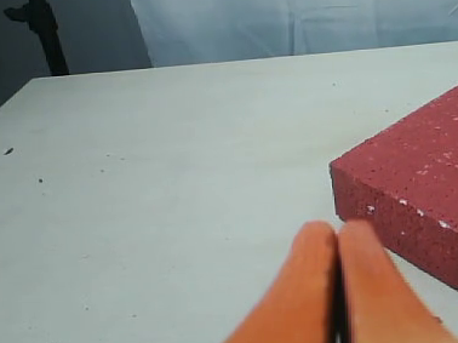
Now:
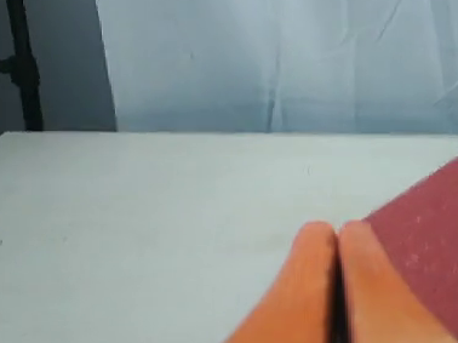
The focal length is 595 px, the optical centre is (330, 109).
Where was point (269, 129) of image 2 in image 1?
[293, 51]
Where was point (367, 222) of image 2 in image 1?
[399, 128]
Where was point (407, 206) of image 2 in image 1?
[439, 109]
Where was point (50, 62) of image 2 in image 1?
[65, 5]
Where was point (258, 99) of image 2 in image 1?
[278, 22]
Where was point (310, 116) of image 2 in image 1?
[331, 35]
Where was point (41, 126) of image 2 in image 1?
[66, 69]
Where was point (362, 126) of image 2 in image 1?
[385, 40]
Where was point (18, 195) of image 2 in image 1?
[53, 137]
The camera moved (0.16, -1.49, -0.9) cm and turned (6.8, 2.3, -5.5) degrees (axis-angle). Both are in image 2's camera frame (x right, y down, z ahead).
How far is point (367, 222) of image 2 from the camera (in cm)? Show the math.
Match in image 1: (399, 128)
Lens distortion: small
Without the rotation = (399, 128) rotated by (-6.8, -2.3, 5.5) degrees = (370, 204)
Parallax in y = 204 - 222 = -18 px
Pixels from centre = 204 - 109 = 95 px
Depth = (focal length × move down - pixels from centre × move ahead) / parallax = (595 × (-1.49) - 95 × (-0.9)) / (-18) = (-886.55 - (-85.5)) / (-18) = -801.05 / (-18) = 44.5 cm
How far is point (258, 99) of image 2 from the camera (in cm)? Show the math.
Match in image 1: (278, 22)
Lens distortion: small
Without the rotation = (278, 22) rotated by (-6.8, -2.3, 5.5) degrees = (260, 87)
Parallax in y = 87 - 99 = -12 px
Pixels from centre = 87 - 109 = -22 px
Depth = (focal length × move down - pixels from centre × move ahead) / parallax = (595 × (-1.49) - (-22) × (-0.9)) / (-12) = (-886.55 - 19.8) / (-12) = -906.35 / (-12) = 75.5 cm
